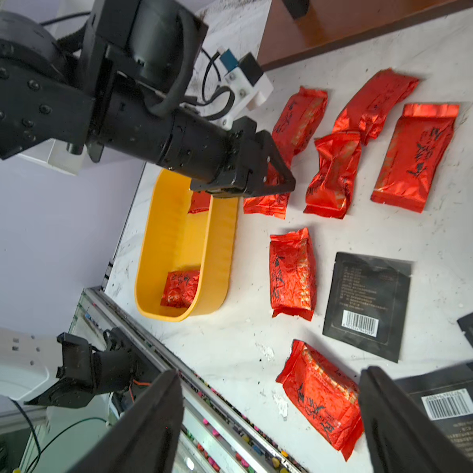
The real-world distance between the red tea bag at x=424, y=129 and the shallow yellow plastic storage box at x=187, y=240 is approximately 389 mm.
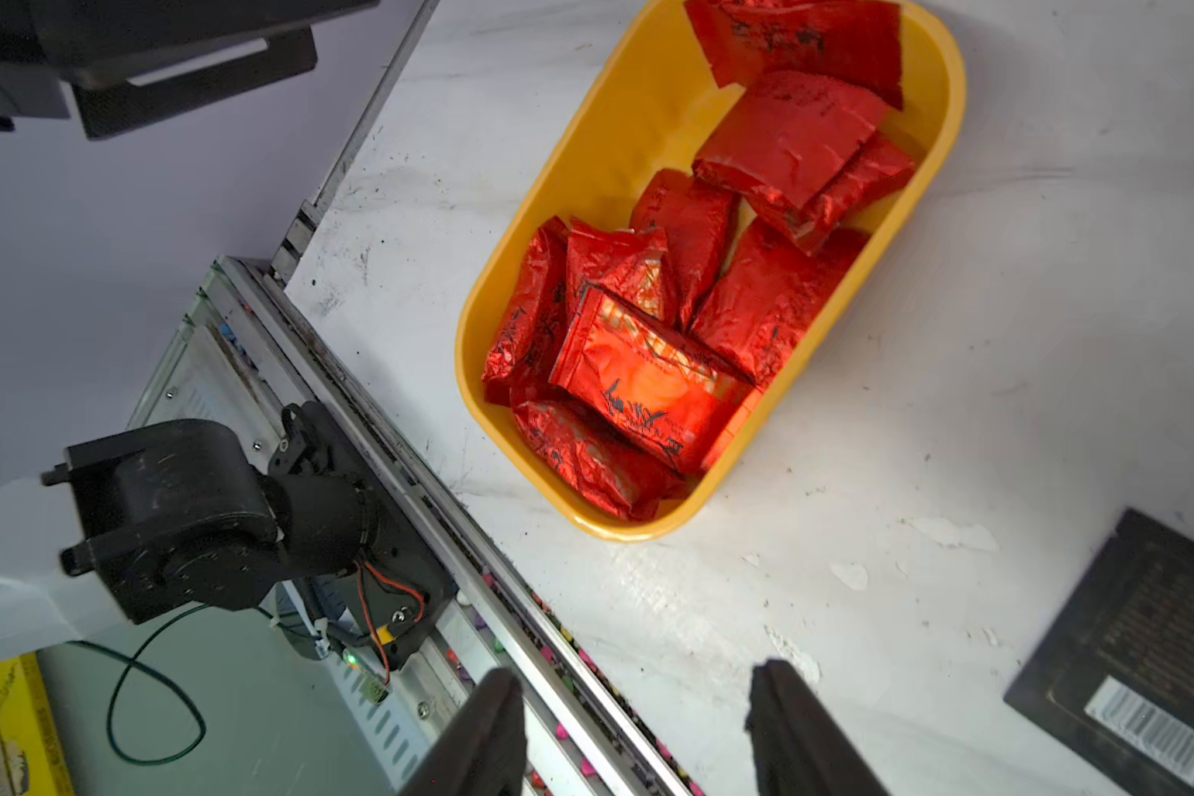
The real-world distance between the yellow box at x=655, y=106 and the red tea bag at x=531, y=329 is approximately 136 mm.
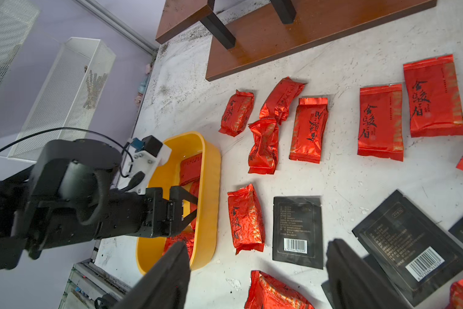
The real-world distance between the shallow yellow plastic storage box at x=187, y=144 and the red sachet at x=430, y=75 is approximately 445 mm.
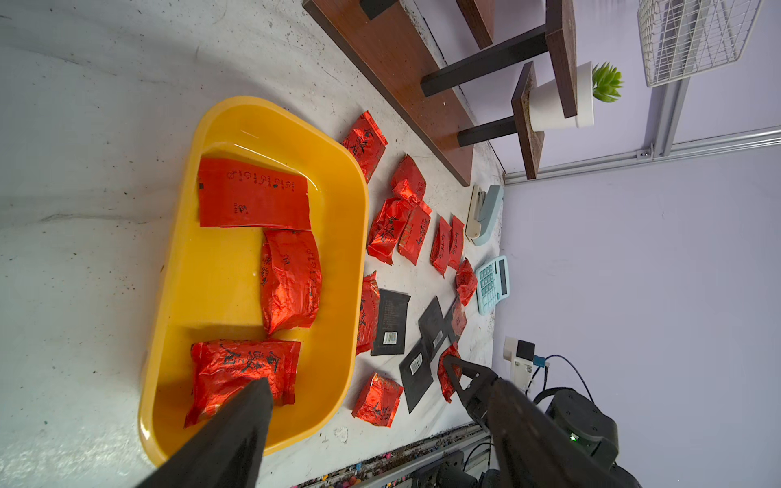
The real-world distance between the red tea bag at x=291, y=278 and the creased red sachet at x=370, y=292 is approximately 125 mm.
